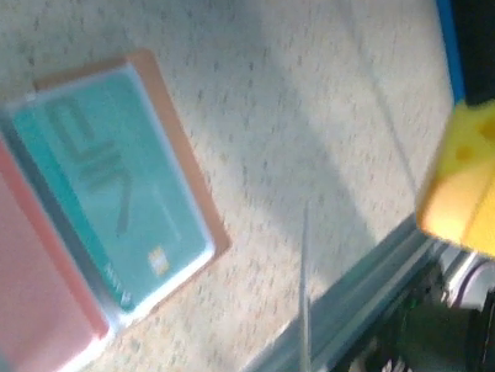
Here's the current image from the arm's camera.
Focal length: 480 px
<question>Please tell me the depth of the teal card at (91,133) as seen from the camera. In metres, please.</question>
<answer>0.188 m</answer>
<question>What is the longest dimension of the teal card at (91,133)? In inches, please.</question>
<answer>3.7 in</answer>
